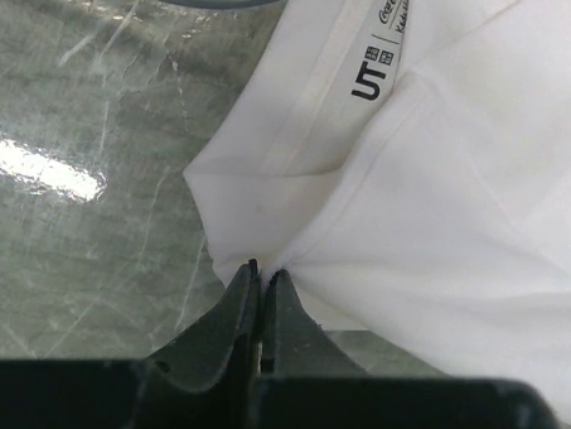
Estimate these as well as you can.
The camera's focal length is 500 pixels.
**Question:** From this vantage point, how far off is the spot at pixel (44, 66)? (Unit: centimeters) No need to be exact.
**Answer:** 17

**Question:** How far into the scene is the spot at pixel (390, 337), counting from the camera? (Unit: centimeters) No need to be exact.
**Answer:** 21

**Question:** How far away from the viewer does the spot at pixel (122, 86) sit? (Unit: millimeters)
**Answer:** 180

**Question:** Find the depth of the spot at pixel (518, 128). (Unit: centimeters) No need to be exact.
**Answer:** 21

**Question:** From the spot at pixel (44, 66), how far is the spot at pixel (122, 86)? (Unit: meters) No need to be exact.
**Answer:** 0.03

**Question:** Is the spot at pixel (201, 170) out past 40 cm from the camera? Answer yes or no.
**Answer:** no

